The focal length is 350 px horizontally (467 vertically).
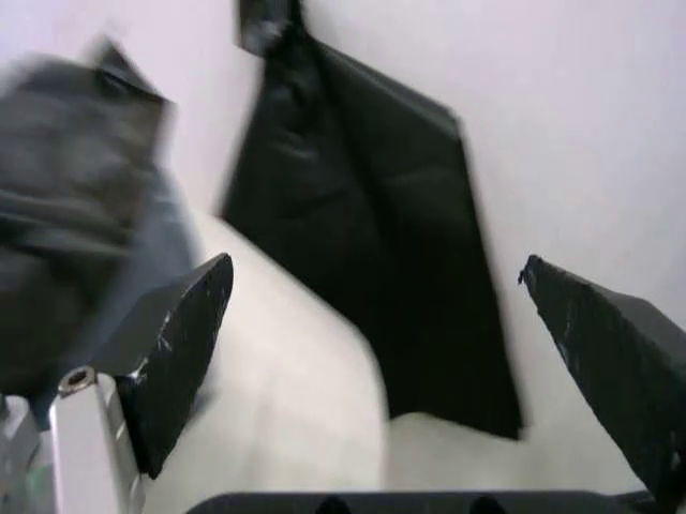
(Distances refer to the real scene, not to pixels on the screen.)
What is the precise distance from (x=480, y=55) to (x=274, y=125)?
0.210 metres

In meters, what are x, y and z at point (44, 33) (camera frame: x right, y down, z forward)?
(-0.344, -0.198, 0.402)

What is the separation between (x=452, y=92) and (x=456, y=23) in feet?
0.154

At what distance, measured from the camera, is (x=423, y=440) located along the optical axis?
1.527 feet

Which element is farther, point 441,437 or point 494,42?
point 441,437

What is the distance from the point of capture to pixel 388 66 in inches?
13.63

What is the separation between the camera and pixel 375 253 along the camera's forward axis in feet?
1.260

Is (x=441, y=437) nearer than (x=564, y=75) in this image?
No

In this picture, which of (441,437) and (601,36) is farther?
(441,437)

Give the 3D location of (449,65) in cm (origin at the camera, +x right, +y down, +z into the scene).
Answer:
(10.8, -14.2, 33.7)

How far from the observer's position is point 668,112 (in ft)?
1.034

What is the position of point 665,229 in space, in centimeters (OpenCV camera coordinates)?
(32.4, -2.3, 34.1)

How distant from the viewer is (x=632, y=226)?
1.131 feet

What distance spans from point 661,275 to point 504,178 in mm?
179

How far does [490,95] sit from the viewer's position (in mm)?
337

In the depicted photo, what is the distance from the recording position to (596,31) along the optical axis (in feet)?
1.012

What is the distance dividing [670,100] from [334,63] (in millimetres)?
308

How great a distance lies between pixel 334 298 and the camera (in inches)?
15.94

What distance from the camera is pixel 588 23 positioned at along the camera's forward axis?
0.308 m

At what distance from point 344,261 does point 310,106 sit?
0.130 m

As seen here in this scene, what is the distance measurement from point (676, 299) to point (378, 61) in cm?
35.8
